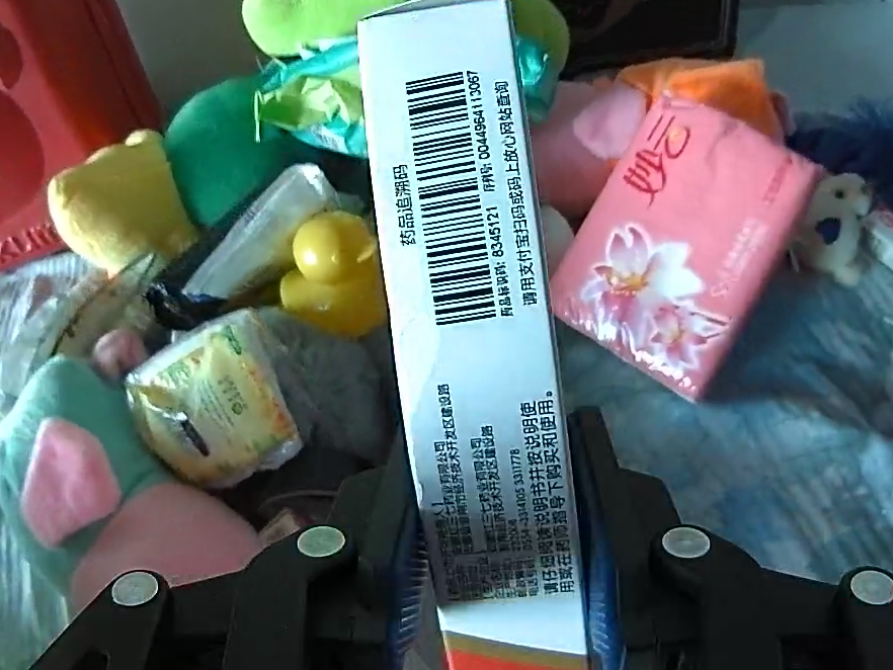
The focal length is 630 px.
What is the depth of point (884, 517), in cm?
22.3
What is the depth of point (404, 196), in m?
0.085
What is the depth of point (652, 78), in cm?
33.3
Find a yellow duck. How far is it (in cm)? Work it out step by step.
Location: (333, 287)
Edge pixels: (324, 330), (357, 216)
Span in the image = sqrt((357 - 324)^2 + (330 - 216)^2) = 119 px
Actual span ≈ 4.9 cm
Depth = focal length * actual span / span in the image = 630 * 4.9 / 119 = 25.9 cm
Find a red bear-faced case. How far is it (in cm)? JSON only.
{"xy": [41, 64], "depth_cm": 30.1}
